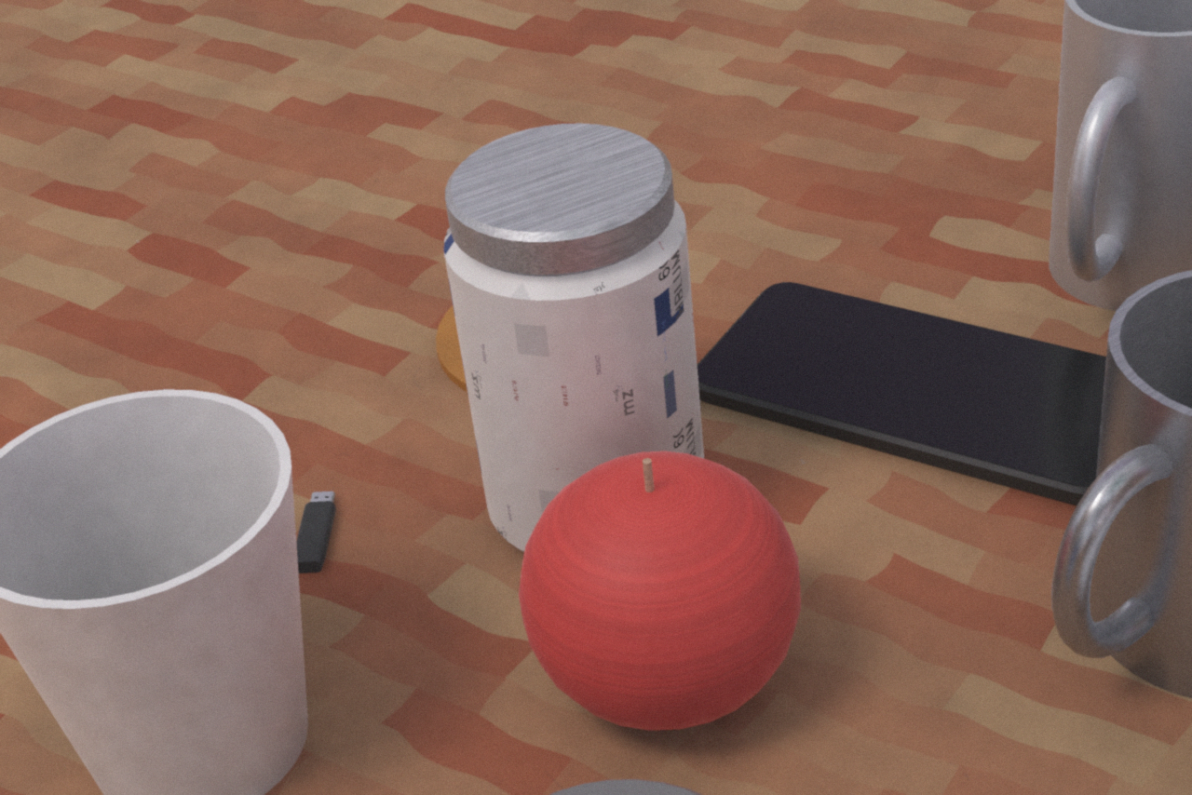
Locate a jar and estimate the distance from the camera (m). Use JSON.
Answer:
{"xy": [570, 310], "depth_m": 0.533}

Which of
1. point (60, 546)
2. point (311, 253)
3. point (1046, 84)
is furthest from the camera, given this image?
point (1046, 84)

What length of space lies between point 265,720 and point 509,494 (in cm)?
11.3

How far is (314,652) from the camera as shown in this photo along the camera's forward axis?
58.0 centimetres

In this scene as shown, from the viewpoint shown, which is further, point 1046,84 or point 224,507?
point 1046,84

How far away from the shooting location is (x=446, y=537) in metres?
0.618

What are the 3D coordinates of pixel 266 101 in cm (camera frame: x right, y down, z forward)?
(-16.0, -14.4, 89.4)

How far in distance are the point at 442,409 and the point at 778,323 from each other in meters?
0.128

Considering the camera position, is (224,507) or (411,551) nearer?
(224,507)

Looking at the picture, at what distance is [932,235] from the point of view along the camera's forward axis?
0.740 metres

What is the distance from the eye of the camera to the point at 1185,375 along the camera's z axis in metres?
0.547

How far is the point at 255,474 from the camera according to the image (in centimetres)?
52.9

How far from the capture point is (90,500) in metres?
0.539

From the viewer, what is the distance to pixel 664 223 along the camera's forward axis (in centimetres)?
54.2

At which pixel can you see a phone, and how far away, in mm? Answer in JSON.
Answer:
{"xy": [914, 387], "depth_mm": 647}

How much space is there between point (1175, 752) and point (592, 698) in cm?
16.3

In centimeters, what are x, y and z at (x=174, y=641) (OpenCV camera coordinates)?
(-10.9, 6.3, 47.5)

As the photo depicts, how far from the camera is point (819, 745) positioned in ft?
1.734

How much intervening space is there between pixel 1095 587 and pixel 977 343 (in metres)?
0.141
